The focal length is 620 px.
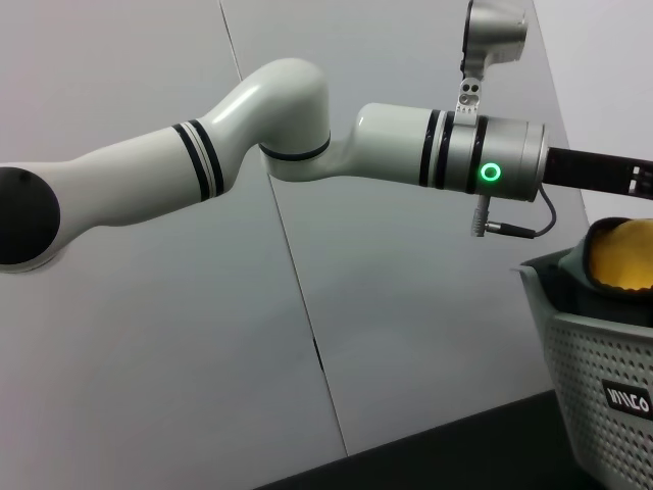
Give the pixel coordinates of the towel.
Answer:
(621, 256)

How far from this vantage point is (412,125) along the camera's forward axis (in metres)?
0.49

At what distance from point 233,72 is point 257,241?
0.672 feet

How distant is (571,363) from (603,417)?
0.155 feet

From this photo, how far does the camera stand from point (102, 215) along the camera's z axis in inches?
16.81

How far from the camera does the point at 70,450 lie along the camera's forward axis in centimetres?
72.0

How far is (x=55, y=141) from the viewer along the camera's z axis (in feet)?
2.30

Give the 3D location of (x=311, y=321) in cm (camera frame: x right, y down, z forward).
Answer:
(-2.7, 9.4, 78.3)

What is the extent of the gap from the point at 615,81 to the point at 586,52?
0.186ft

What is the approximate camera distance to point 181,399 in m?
0.75

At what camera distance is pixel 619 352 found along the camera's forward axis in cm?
47.1

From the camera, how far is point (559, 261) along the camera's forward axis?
0.54 meters

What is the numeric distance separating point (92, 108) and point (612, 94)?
59.5cm

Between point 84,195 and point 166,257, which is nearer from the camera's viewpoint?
point 84,195

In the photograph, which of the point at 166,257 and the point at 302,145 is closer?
the point at 302,145

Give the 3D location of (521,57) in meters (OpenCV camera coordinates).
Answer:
(0.246, -0.246, 0.811)

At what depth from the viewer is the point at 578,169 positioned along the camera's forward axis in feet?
1.60
